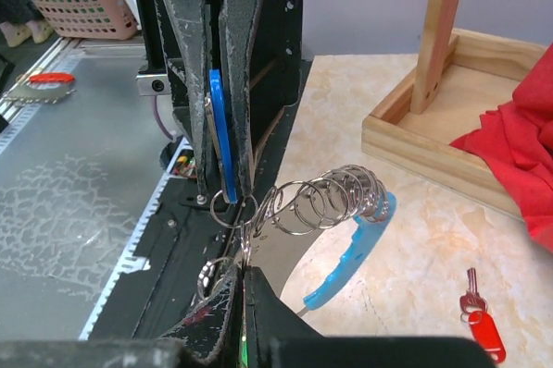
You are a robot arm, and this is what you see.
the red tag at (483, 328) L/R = right
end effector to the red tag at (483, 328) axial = 62 millimeters
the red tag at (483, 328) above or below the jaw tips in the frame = below
